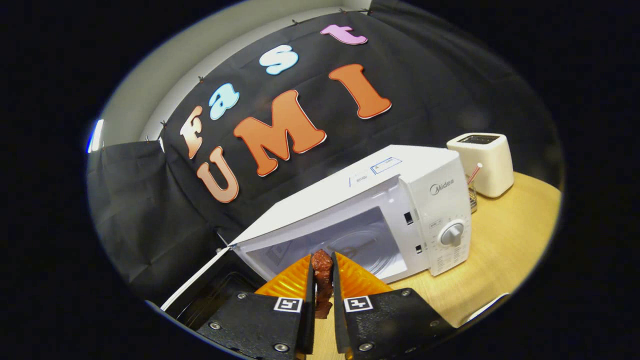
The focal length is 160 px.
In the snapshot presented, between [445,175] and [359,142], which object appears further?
[359,142]

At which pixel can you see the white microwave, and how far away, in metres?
(430, 185), 0.144 metres

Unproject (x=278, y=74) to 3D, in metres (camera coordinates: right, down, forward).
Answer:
(-0.188, -0.542, 0.513)

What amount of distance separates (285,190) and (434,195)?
0.581 meters

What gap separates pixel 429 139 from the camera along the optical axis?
0.502 m

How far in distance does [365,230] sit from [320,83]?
0.620 meters

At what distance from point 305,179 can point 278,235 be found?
16.42 inches

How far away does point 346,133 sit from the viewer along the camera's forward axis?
1.814 ft

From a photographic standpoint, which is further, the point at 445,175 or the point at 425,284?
the point at 425,284

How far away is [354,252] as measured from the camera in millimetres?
361

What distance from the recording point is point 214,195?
741 millimetres

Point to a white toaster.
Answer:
(485, 160)

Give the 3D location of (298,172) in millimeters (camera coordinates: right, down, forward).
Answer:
(-92, -51, 622)

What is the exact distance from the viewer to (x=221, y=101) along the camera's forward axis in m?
0.584

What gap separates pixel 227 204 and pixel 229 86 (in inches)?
28.15

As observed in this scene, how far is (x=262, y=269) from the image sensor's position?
27.3 cm

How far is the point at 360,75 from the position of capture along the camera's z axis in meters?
0.474

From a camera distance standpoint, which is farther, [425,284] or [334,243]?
[334,243]

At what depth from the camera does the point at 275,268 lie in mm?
313
